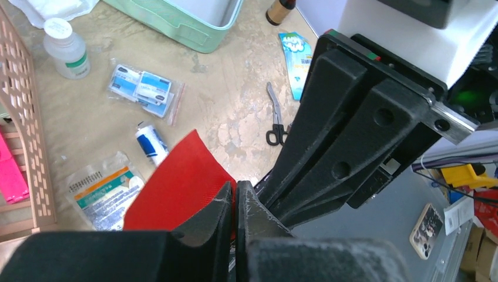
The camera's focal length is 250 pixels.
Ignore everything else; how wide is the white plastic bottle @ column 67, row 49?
4.4 cm.

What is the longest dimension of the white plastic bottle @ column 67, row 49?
9.7 cm.

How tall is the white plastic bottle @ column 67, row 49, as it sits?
10.1 cm.

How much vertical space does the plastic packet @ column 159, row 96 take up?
1.7 cm.

